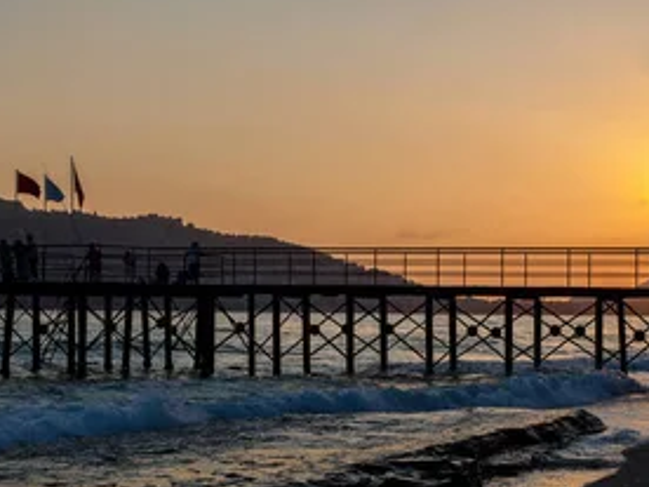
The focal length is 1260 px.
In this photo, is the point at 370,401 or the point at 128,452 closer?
the point at 128,452

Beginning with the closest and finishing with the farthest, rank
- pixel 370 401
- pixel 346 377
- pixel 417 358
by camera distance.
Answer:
pixel 370 401
pixel 346 377
pixel 417 358

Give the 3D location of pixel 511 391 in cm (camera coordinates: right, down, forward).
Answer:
(469, 372, 3131)

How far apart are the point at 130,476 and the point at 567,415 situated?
9213 mm

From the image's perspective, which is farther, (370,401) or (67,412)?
(370,401)

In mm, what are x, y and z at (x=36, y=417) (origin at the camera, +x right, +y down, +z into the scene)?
(-4834, 2933, 21305)

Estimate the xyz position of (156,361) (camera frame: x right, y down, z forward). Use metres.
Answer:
(-8.95, 6.30, 67.50)

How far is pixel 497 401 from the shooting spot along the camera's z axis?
30803 mm

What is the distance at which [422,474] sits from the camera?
42.3ft

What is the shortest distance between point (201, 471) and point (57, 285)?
29.6m

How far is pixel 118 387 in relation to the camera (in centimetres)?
3774

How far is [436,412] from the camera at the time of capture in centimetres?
2708

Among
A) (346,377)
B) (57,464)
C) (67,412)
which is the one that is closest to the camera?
(57,464)

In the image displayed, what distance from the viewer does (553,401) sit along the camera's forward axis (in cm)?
3147

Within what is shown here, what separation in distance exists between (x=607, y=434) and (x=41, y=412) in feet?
31.6

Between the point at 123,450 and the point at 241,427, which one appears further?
the point at 241,427

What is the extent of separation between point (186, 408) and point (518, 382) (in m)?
10.2

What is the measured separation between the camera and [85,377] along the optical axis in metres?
44.9

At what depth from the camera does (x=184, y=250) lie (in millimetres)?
44548

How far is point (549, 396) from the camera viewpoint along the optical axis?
31.7 m

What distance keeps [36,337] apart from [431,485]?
3816cm

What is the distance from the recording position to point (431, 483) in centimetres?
1221

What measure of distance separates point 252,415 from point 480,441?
32.9ft
